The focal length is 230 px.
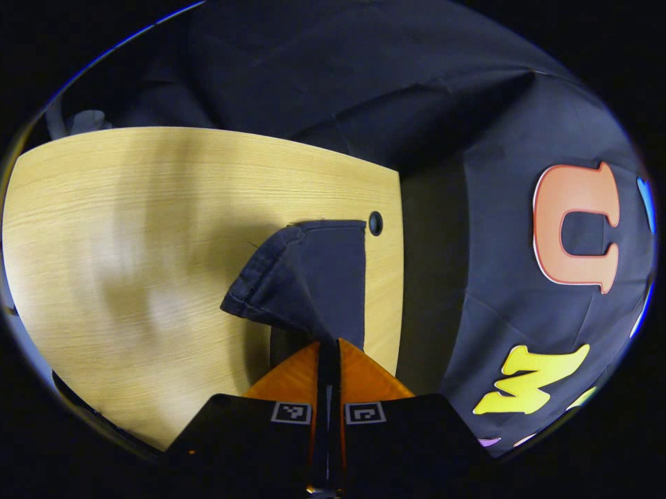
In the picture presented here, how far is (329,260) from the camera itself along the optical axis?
342 millimetres

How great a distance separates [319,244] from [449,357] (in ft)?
1.684

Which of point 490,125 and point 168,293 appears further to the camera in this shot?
point 490,125

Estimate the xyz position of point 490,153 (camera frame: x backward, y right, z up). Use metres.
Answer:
(-0.356, 0.349, 0.245)

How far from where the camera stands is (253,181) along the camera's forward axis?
247 millimetres

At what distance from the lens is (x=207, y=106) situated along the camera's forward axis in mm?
511

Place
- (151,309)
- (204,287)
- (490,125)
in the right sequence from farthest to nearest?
(490,125) → (204,287) → (151,309)

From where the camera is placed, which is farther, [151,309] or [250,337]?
[250,337]

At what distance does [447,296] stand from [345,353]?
1.543ft

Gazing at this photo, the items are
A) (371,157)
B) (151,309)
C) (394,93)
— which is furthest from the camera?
(371,157)

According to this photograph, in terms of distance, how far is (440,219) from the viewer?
492 millimetres

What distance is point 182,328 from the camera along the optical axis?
185 millimetres

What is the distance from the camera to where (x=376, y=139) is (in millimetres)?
575

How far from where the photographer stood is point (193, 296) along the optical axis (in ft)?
0.649

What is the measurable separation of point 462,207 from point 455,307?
27.5 cm

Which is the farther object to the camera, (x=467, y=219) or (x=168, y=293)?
(x=467, y=219)

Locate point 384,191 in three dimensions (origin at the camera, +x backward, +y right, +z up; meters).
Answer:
(-0.486, 0.119, 0.152)

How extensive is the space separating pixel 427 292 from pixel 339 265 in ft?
1.044

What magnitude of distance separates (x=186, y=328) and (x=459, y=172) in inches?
23.32

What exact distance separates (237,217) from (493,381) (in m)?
0.713

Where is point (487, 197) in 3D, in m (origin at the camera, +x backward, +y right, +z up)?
(-0.389, 0.337, 0.132)

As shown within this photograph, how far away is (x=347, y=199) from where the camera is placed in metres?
0.385

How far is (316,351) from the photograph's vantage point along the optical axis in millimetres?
126
